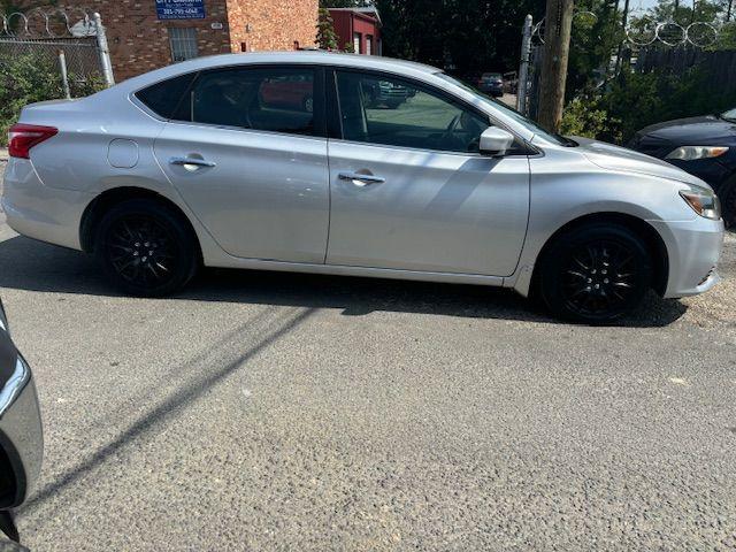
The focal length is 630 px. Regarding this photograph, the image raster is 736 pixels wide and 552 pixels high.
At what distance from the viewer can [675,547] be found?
2.37m

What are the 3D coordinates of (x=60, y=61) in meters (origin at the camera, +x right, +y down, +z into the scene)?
(-6.22, -4.34, 12.77)

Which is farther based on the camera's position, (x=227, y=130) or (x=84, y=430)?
(x=227, y=130)

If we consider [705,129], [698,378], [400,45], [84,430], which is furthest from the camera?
[400,45]

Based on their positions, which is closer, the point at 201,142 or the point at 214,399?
the point at 214,399

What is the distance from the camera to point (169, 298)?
4688 millimetres

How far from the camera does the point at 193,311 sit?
448 centimetres

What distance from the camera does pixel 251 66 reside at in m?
4.41

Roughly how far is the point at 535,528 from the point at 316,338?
198 cm

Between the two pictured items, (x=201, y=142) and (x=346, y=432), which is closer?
(x=346, y=432)

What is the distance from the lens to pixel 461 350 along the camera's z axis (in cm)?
396

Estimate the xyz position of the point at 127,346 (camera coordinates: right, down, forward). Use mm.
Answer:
(-1496, 439, 3922)

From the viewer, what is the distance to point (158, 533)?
2396 mm

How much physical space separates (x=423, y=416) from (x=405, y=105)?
220 cm

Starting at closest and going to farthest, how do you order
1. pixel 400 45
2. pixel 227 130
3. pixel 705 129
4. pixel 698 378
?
pixel 698 378
pixel 227 130
pixel 705 129
pixel 400 45

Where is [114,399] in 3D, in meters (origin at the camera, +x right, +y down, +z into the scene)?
(-1.33, 0.65, 3.31)

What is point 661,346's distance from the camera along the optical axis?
4.08 m

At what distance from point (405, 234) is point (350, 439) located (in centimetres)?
165

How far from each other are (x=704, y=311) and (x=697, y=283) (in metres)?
0.56

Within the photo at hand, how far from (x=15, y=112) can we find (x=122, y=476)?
12548 mm

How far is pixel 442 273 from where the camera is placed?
432 centimetres

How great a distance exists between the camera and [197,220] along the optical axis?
14.5 feet

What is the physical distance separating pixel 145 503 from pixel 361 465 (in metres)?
0.91
